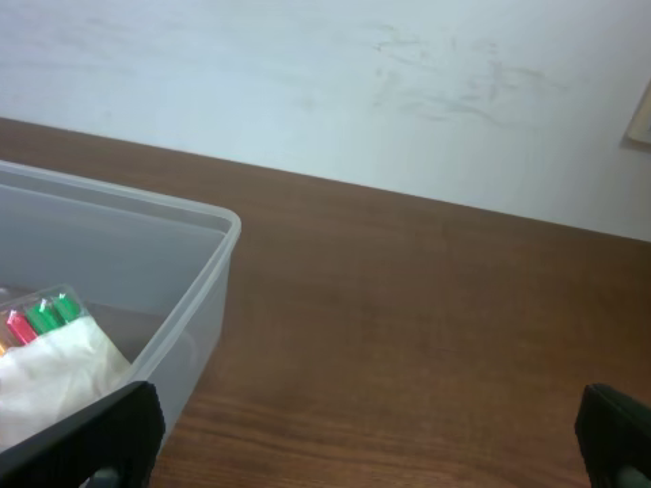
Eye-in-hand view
end effector approach distance the container located at (41,228) (cm)	21
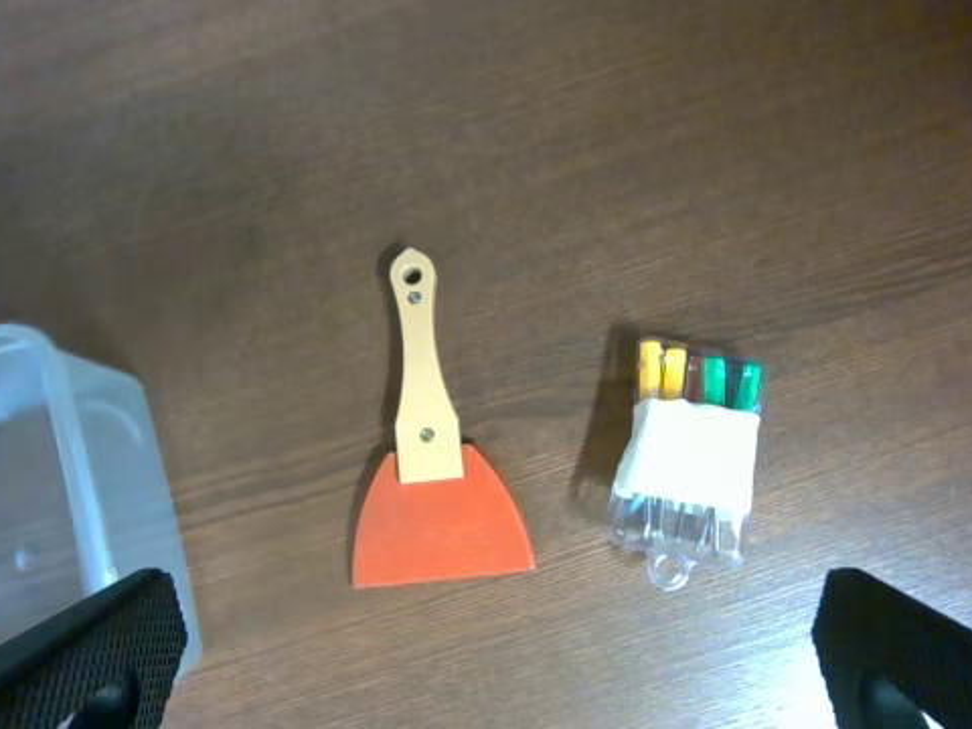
end effector approach distance the orange scraper located at (442,527) (cm)	21
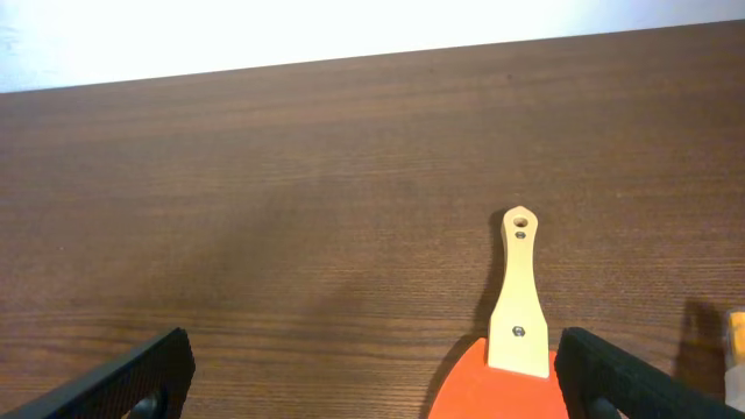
end effector approach distance the orange scraper located at (501,384) (cm)	8
